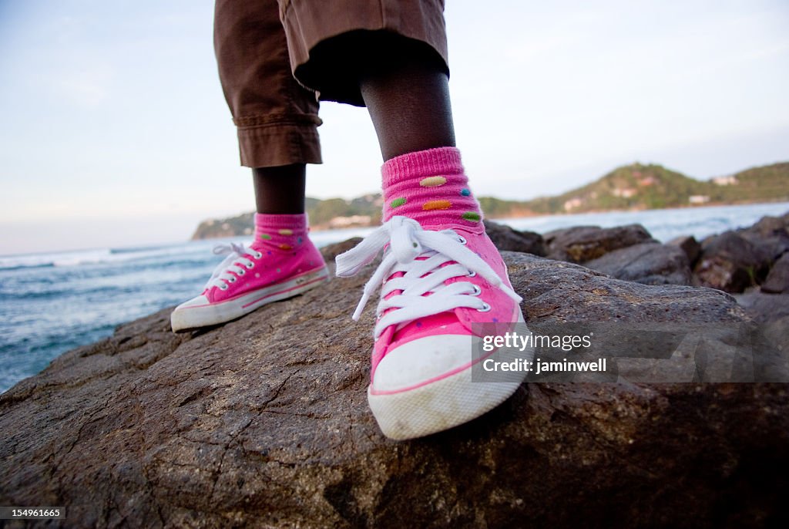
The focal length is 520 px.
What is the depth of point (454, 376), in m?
0.245
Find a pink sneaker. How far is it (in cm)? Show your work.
Position in the image: (431, 324)
Edge pixels: (431, 229), (431, 432)
Size in the image = 432 − 229 = 203 px
Physical size ≈ 11.1 cm
Distance from the camera = focal length × physical size ÷ size in the image = 520 × 11.1 ÷ 203 = 28.4 cm
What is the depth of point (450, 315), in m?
0.281
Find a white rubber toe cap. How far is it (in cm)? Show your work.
Position in the image: (422, 362)
Edge pixels: (372, 379), (471, 344)
Size in the image = √((471 − 372)² + (379 − 344)²) = 105 px
Physical size ≈ 5.1 cm
Distance from the camera = focal length × physical size ÷ size in the image = 520 × 5.1 ÷ 105 = 25.3 cm
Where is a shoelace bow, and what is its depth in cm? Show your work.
Position in the image: (414, 271)
Edge pixels: (335, 261), (522, 298)
Size in the image = √((522 − 335)² + (298 − 261)²) = 191 px
Physical size ≈ 11.3 cm
Distance from the camera = focal length × physical size ÷ size in the image = 520 × 11.3 ÷ 191 = 30.8 cm
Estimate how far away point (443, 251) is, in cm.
30.4
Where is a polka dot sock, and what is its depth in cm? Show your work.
Position in the image: (430, 190)
Edge pixels: (381, 170), (481, 211)
Size in the image = √((481 − 381)² + (211 − 170)²) = 108 px
Physical size ≈ 7.0 cm
Distance from the camera = focal length × physical size ÷ size in the image = 520 × 7.0 ÷ 108 = 33.7 cm
